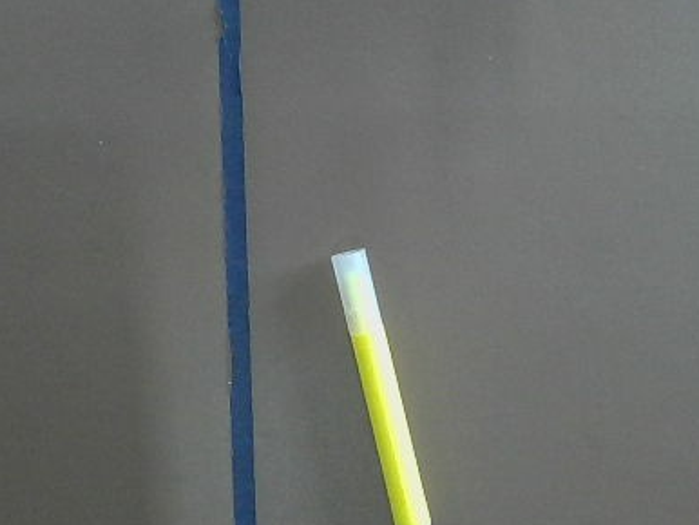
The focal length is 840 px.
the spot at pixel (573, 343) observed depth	38.8 centimeters
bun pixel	not in frame
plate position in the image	no plate visible
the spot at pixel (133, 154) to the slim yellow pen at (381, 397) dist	15.3 centimeters
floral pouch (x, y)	not in the image
